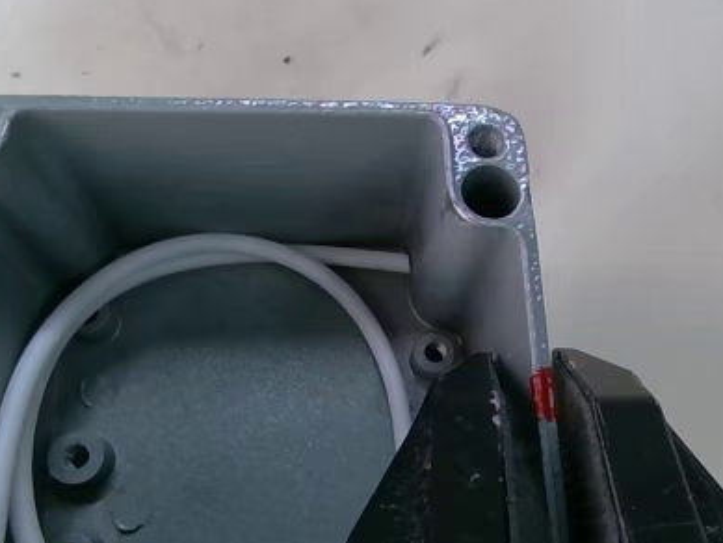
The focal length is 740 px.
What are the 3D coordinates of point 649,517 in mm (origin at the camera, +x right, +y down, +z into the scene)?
(25, 21, 60)

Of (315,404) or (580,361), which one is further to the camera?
(315,404)

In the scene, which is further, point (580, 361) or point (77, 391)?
point (77, 391)

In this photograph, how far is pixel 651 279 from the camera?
13.8 centimetres

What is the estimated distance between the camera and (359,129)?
0.094 m

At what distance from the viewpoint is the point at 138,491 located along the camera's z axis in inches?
4.20

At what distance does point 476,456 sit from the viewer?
2.70 inches

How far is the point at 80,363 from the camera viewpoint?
4.44 inches

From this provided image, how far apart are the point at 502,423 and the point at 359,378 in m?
0.039

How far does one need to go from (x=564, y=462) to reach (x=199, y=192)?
6.3 cm

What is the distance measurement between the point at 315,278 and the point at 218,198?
0.059ft

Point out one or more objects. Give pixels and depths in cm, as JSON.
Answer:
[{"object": "grey box", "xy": [214, 432], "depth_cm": 10.9}]

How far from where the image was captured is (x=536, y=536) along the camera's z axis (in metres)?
0.074

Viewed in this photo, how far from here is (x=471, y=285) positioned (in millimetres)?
102

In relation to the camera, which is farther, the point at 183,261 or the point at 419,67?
the point at 419,67

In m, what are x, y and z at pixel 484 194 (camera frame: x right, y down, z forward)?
(0.016, -0.010, 0.095)

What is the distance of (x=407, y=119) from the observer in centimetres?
9.3
